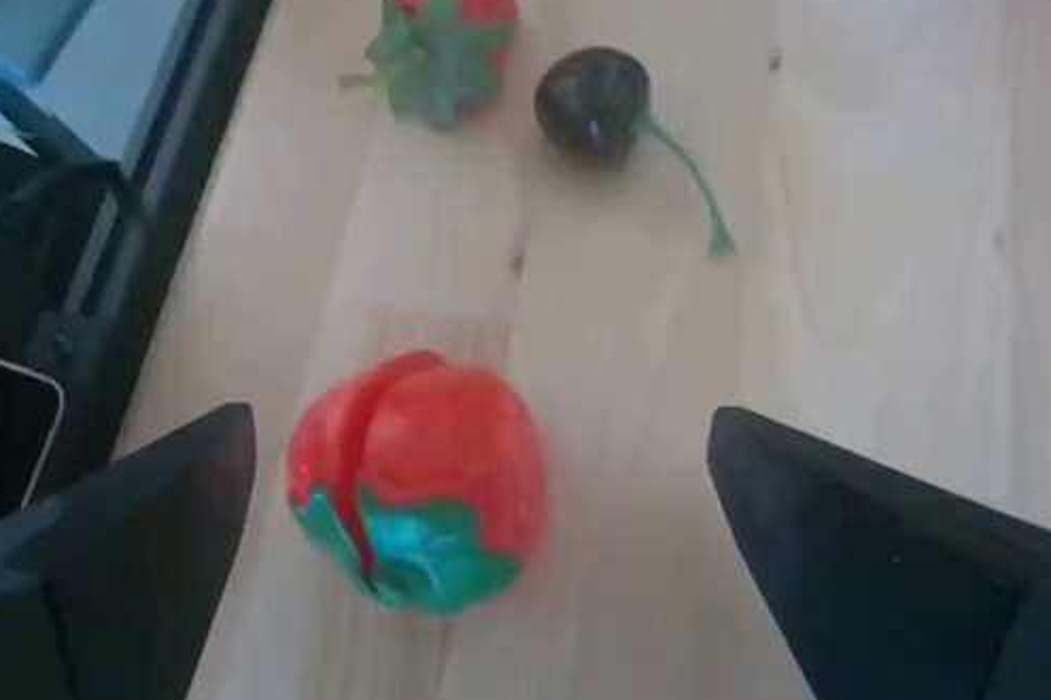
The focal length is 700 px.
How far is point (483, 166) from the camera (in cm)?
16.4
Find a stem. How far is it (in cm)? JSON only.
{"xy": [722, 245], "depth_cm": 14.3}
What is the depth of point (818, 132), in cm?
14.5
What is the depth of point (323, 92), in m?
0.185
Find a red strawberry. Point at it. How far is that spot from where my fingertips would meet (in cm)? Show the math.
Where the fingertips would meet: pixel (494, 447), depth ≈ 10.9 cm
Red strawberry: pixel (440, 45), depth ≈ 16.4 cm
Ahead = object depth - fingertip depth = 16.4 - 10.9 = 5.5 cm
Right of the fingertips ≈ -0.7 cm
Down from the fingertips ≈ -8.6 cm
Distance = √(ahead² + right² + down²) = √(5.5² + (-0.7)² + (-8.6)²) = 10.2 cm
